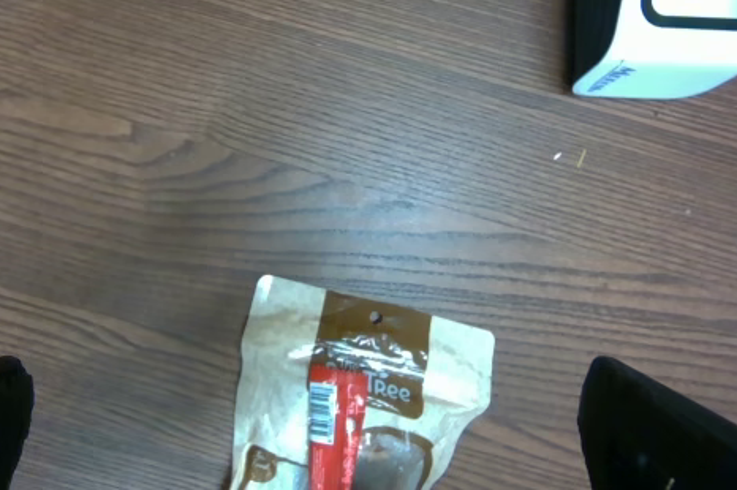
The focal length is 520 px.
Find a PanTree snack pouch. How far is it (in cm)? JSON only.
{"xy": [364, 388], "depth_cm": 30.8}
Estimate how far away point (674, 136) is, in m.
0.343
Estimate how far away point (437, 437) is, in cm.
31.6
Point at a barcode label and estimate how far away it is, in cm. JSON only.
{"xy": [321, 389], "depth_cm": 30.5}
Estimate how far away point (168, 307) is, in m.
0.327
